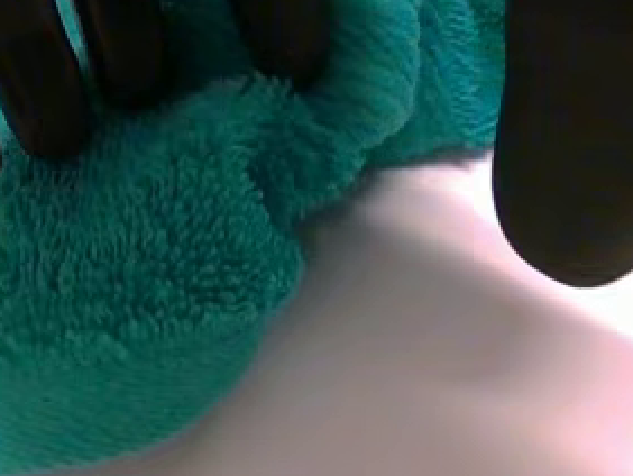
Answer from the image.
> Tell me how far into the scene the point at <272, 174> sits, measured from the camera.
142 mm
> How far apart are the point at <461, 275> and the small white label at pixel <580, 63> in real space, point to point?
small white label not found
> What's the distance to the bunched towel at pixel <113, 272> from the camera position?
134 mm
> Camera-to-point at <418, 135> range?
168 mm
